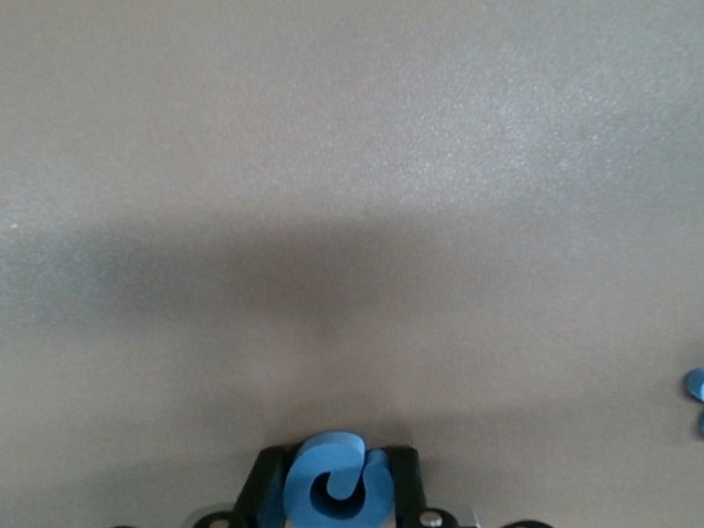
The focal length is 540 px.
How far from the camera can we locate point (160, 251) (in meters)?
0.149

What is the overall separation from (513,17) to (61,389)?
161mm

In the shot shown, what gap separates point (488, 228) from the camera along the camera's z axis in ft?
0.474

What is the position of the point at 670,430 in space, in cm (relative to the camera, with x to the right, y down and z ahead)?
(9.2, 4.8, 14.8)

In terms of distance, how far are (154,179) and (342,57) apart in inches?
2.36

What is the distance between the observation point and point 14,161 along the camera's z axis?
14.8 cm

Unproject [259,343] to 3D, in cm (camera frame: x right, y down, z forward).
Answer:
(-2.6, 2.3, 15.0)

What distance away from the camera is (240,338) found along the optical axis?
0.493 ft

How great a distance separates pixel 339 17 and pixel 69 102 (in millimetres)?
75

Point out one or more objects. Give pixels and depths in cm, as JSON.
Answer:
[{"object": "round blue letter", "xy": [336, 494], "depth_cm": 14.5}]

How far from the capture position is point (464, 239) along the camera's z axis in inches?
5.71

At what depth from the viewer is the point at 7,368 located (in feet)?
0.504

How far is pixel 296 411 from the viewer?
0.498 ft

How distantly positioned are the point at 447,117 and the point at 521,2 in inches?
1.37

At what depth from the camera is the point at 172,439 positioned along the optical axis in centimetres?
15.4
